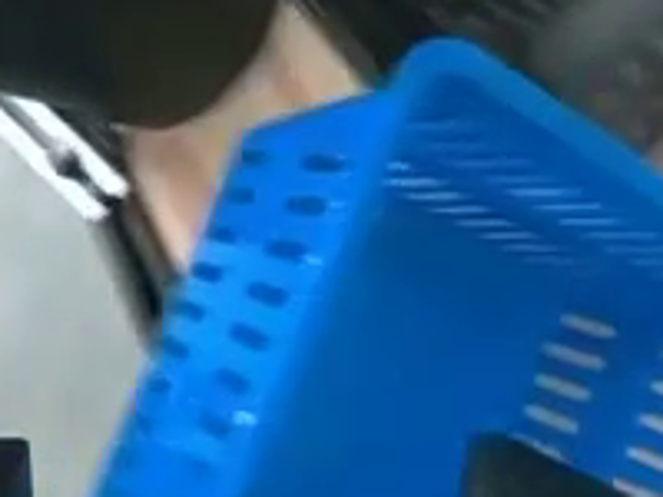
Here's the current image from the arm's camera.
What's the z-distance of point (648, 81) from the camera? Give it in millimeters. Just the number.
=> 244
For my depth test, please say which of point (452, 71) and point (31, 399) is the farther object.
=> point (31, 399)
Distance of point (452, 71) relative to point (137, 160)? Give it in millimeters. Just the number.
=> 209
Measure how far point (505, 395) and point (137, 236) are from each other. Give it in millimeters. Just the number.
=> 142
